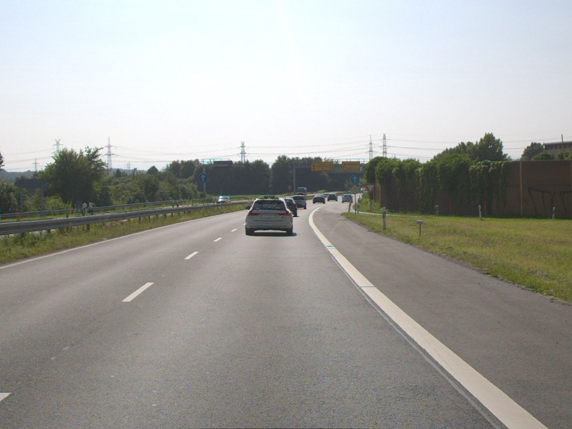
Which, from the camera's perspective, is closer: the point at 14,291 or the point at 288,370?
the point at 288,370

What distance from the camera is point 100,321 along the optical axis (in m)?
15.2

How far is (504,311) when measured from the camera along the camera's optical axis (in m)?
16.9

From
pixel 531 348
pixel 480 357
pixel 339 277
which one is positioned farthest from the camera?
pixel 339 277

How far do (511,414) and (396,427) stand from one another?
1106 mm

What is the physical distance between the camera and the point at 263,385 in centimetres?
1008

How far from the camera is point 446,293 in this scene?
65.7 ft

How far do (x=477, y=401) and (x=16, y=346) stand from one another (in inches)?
211

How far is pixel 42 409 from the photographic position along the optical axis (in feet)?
29.1

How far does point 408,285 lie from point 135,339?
936 cm

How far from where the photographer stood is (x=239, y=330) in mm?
14338

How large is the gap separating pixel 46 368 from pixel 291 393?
2642mm

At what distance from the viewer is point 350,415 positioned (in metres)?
8.69

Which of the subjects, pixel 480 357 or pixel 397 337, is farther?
pixel 397 337

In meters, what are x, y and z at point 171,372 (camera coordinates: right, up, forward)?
(-1.02, -1.41, 10.96)

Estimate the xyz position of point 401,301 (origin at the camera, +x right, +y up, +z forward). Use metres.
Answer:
(1.73, -1.30, 18.41)

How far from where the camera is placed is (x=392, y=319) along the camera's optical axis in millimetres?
15668

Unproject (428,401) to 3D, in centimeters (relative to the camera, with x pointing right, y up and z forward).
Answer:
(108, -141, 930)

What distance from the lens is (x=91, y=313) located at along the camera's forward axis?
16404mm

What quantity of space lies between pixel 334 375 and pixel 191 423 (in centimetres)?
256

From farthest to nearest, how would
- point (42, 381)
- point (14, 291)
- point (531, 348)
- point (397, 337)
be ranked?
point (14, 291)
point (397, 337)
point (531, 348)
point (42, 381)

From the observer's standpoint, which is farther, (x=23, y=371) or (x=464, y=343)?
(x=464, y=343)

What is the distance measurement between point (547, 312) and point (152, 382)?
803cm
